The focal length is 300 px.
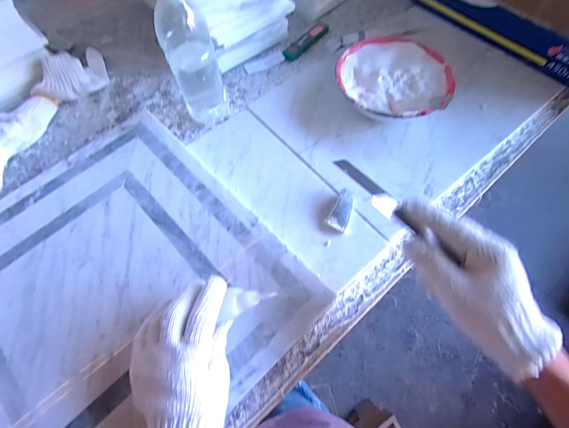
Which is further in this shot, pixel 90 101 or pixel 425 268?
pixel 90 101

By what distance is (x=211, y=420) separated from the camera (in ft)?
0.86

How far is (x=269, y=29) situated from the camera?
0.52m

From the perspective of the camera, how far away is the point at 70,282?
35.5 centimetres

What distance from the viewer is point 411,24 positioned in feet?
1.87

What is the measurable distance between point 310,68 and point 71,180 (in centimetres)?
41.7

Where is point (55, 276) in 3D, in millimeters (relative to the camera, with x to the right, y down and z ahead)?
(-271, 73, 359)

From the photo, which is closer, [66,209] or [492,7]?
[66,209]

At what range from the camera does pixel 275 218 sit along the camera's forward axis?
0.40 m

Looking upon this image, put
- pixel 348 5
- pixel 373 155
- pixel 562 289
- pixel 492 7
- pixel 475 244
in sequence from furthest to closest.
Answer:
pixel 562 289 → pixel 348 5 → pixel 492 7 → pixel 373 155 → pixel 475 244

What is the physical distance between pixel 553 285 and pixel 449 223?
4.254 ft

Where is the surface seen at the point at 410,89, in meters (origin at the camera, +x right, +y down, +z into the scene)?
(0.187, -0.185, 0.451)

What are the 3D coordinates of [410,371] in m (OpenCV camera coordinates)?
(0.421, 0.525, 1.015)

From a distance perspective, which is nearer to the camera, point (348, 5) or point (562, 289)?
point (348, 5)

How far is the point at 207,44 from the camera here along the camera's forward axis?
391 millimetres

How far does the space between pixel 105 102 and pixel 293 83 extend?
12.63 inches

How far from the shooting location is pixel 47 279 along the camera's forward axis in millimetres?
358

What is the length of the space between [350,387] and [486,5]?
3.449 feet

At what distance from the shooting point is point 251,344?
32.2 centimetres

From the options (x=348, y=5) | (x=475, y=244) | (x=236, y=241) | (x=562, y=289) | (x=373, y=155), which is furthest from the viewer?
(x=562, y=289)

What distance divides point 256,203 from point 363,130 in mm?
200

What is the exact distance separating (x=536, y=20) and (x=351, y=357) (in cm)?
98.7

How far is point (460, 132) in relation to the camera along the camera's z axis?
46.2 centimetres
